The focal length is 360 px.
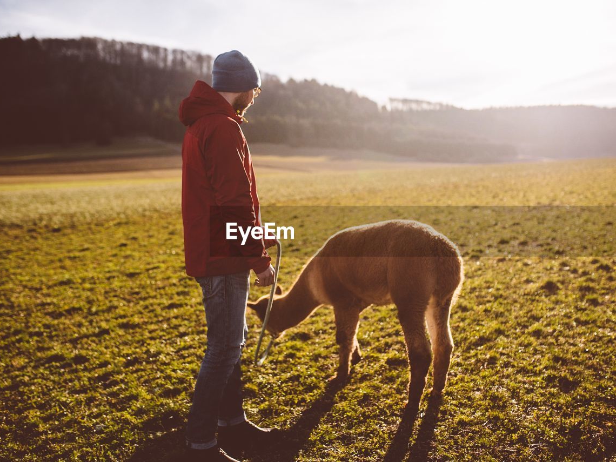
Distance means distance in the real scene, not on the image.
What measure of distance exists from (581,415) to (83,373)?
6133 millimetres

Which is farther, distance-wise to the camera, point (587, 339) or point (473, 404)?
point (587, 339)

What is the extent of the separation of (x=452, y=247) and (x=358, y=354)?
2.07 m

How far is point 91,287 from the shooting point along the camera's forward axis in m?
8.82

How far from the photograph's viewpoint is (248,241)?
2679mm

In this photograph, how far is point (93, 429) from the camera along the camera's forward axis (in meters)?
3.97

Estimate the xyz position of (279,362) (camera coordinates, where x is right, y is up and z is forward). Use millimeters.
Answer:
(-405, -1850, 5042)

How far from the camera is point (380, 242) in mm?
4058

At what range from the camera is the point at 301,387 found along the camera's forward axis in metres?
4.44

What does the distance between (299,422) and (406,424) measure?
1134mm

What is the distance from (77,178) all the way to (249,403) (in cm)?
5011

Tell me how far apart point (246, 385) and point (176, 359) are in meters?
1.37

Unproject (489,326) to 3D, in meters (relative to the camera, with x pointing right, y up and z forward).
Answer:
(2.84, -1.48, 5.53)

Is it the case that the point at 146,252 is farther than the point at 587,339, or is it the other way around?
the point at 146,252

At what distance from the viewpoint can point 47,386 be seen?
15.8 ft

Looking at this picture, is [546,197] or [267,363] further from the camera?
[546,197]

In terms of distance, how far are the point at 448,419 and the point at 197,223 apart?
128 inches

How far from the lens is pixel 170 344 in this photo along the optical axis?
5750 mm

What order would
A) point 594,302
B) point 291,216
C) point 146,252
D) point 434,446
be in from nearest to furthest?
1. point 434,446
2. point 594,302
3. point 146,252
4. point 291,216

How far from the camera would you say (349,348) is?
4.54 meters

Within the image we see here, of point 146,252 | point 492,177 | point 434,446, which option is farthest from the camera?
point 492,177

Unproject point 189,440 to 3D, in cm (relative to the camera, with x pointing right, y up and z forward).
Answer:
(-96, -171, 293)

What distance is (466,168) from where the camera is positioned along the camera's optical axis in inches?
1901
